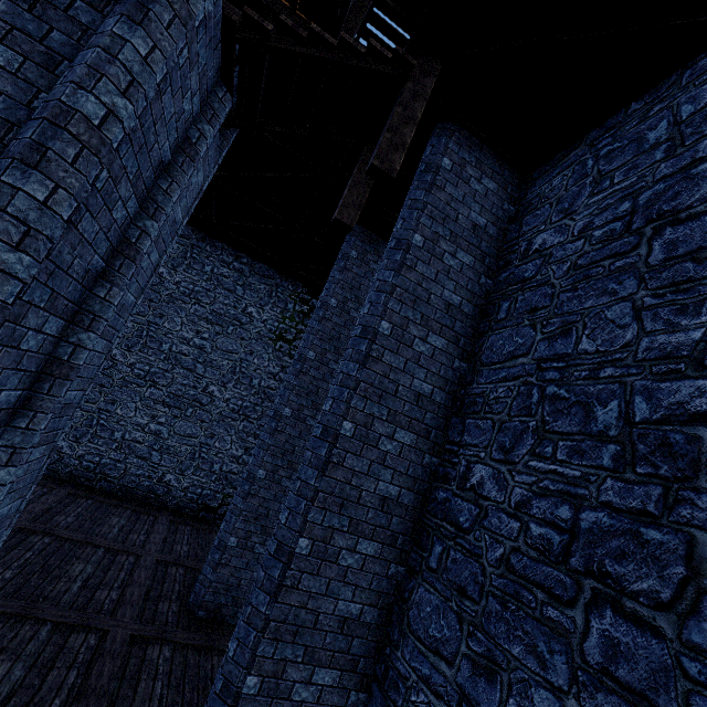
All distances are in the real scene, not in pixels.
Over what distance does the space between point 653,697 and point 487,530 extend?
171 centimetres

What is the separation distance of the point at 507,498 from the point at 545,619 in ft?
3.53

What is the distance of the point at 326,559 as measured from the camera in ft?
14.4

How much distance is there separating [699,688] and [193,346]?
1421 centimetres

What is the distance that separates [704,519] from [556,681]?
5.48ft

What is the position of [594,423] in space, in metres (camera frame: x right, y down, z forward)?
(2.28, 0.66, 3.35)

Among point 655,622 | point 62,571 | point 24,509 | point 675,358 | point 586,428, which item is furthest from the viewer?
point 24,509

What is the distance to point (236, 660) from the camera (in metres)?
4.03

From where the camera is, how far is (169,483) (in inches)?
502

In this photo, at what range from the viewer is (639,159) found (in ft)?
13.9

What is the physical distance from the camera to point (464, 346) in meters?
5.50

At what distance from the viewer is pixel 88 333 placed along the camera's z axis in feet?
12.7

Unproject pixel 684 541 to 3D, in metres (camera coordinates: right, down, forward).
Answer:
(2.29, 1.30, 2.44)

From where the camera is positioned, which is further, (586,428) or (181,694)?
(181,694)

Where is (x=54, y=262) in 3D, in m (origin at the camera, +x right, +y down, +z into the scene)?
(-2.47, -0.75, 2.93)

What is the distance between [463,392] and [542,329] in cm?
144

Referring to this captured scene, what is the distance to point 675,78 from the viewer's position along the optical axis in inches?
168

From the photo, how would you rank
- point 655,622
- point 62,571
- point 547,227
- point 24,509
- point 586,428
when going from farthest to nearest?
point 24,509 > point 62,571 > point 547,227 > point 586,428 > point 655,622

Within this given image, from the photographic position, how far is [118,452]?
12.3m

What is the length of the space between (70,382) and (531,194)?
23.3 ft

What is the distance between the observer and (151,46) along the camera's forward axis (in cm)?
298

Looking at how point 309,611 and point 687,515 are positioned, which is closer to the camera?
point 687,515

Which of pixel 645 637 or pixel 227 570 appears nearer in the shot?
pixel 645 637
